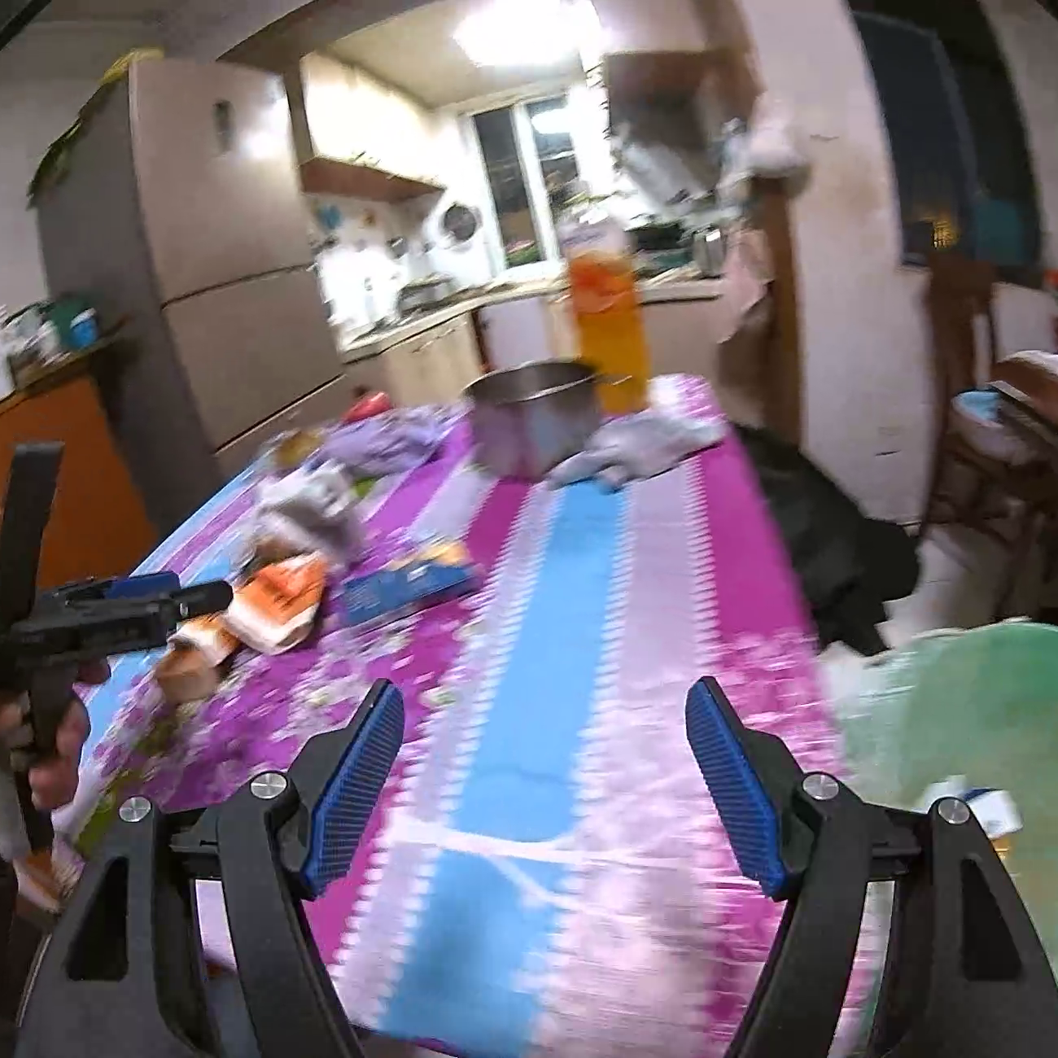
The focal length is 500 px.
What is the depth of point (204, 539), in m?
0.548
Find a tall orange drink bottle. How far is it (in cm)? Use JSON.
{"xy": [608, 325], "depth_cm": 52.9}
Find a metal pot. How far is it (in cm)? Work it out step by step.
Pixel: (535, 418)
Edges: (470, 429), (601, 413)
Size in pixels = sqrt((601 - 470)^2 + (429 - 413)^2) = 132 px
Actual size: about 12.8 cm
Distance from the camera = focal length * actual size / size in pixels = 500 * 12.8 / 132 = 48.5 cm
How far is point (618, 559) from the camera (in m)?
0.349
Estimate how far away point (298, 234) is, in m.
1.020
